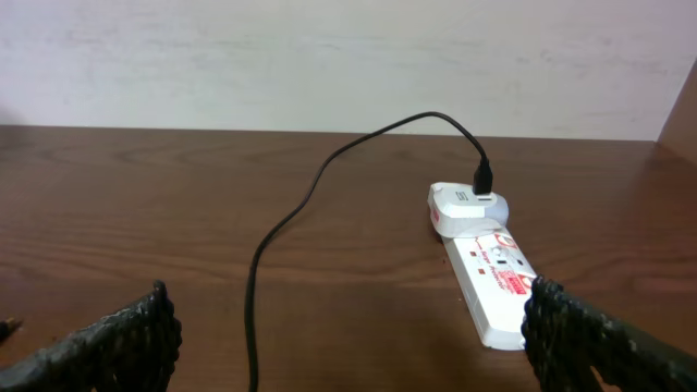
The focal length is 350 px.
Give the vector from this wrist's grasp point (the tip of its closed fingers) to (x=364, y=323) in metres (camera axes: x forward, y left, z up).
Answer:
(0.193, -0.016, -0.071)

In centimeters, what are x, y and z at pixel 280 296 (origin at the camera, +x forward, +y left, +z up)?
(30.9, 5.7, -9.0)

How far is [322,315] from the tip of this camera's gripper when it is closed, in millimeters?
211

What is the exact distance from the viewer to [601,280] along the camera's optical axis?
13.10 inches

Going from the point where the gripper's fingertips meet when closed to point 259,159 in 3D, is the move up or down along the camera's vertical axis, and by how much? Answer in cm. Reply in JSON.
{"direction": "up", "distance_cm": 8.7}

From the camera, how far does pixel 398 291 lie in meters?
0.317

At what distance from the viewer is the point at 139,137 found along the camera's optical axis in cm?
58.9

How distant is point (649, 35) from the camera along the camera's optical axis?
534mm

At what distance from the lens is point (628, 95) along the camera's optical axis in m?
0.582

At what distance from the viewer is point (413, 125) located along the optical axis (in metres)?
0.614

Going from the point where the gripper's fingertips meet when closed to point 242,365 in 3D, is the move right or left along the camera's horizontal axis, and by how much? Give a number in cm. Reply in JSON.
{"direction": "left", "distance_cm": 7.4}

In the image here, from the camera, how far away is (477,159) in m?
0.541

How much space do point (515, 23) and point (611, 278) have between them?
38.7 cm

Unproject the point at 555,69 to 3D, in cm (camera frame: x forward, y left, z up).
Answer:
(56.2, -33.8, 20.1)

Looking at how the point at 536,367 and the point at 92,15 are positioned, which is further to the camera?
the point at 92,15

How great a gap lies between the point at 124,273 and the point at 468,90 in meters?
0.540

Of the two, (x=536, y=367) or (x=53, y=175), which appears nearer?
(x=536, y=367)

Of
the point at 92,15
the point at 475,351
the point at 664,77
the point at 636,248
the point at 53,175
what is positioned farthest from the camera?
the point at 664,77

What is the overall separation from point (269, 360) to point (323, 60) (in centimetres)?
44.6

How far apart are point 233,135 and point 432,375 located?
0.489 m

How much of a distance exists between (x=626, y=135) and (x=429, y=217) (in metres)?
0.471

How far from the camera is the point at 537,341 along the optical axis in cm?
8.5

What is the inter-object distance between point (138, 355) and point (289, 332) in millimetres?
212

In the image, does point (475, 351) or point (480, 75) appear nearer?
point (475, 351)

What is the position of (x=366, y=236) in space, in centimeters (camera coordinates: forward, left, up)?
(38.1, -2.3, -4.6)

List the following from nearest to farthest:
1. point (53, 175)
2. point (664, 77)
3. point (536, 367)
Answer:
point (536, 367), point (53, 175), point (664, 77)

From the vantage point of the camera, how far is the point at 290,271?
335 mm
